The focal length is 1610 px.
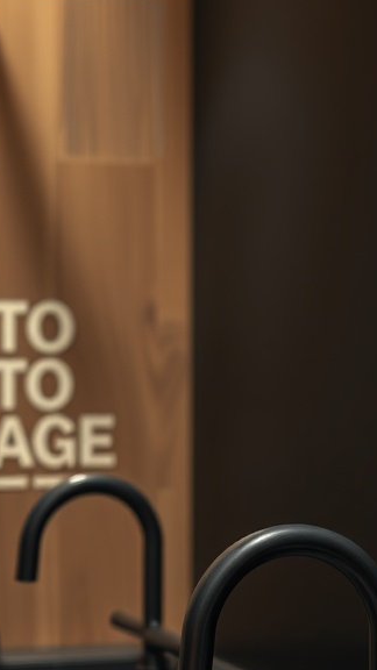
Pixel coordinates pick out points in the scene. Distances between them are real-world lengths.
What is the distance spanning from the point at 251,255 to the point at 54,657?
0.50 m

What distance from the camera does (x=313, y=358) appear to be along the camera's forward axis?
1.58 metres

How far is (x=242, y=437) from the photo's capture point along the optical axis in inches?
69.5

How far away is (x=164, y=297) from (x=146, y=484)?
226 millimetres

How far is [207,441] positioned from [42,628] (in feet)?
0.96

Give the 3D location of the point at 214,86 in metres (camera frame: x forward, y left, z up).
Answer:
(1.86, -0.03, 0.29)

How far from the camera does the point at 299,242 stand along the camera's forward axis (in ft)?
5.30

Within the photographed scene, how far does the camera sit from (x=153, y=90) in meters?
1.66

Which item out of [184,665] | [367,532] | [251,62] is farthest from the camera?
[251,62]

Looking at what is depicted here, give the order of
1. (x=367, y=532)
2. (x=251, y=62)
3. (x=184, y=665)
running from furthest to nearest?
(x=251, y=62) > (x=367, y=532) > (x=184, y=665)

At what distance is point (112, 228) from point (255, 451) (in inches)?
14.1

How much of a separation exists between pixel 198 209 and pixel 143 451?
0.97ft

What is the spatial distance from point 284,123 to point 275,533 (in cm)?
71

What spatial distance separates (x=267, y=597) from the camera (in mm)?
1647

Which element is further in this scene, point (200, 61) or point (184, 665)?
point (200, 61)

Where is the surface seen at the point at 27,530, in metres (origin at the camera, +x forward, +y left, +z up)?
(1.42, 0.14, -0.17)

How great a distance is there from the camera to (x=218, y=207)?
6.07ft

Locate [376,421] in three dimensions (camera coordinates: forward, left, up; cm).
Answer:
(143, -17, -8)

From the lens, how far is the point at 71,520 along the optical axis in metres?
1.89

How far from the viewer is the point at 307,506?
1.58 metres

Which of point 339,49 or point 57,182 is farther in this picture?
point 57,182

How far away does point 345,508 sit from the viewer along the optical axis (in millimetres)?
1486

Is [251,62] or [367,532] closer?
[367,532]
